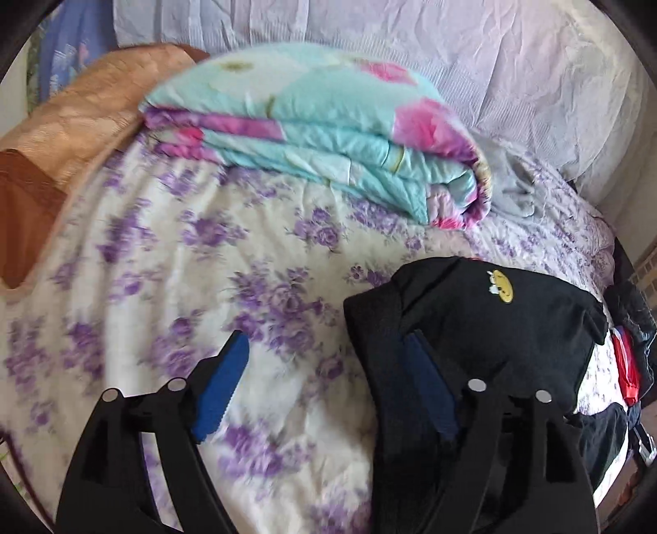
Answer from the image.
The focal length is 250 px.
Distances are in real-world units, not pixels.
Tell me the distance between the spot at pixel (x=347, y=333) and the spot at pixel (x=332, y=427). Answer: 6.6 cm
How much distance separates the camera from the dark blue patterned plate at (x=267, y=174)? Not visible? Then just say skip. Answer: skip
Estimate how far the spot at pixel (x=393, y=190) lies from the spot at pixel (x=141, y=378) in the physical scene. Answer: 28.0 cm
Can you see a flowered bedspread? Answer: yes
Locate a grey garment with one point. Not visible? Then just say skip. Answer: (x=513, y=185)
